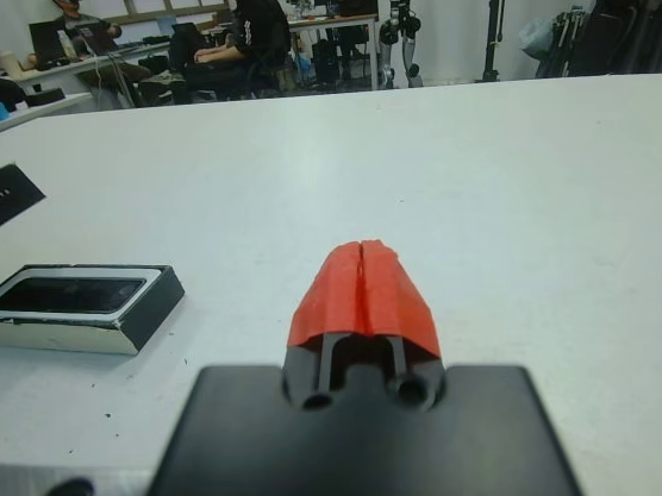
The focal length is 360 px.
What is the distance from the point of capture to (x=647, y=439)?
109 mm

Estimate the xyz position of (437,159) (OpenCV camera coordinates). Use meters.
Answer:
(0.108, -0.089, 0.363)

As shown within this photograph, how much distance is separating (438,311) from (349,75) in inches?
142.78

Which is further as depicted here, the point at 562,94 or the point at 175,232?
the point at 562,94

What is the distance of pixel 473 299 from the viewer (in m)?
0.182

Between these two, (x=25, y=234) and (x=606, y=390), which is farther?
(x=25, y=234)

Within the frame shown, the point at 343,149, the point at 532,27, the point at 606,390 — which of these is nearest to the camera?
the point at 606,390

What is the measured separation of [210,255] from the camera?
26.0 cm

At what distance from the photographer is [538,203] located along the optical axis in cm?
26.1

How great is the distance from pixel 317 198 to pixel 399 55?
9.657 feet

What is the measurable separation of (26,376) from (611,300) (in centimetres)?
29.6

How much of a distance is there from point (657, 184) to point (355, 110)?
43.2 centimetres

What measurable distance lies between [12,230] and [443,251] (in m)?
0.384

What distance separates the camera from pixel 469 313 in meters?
0.174

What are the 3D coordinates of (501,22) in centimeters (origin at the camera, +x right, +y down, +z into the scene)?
(118.3, -156.0, 251.3)

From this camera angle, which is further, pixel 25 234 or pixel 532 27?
pixel 532 27

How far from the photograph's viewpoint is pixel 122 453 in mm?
137

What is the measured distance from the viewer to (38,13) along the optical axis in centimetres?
287.4

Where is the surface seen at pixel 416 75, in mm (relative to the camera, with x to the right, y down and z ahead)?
(632, -1265, 2708)

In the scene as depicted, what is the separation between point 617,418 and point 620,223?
0.161 meters

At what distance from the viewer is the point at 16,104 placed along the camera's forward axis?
1.171 meters

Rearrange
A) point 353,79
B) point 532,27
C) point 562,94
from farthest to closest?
point 353,79
point 532,27
point 562,94

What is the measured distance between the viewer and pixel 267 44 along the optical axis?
101.39 inches
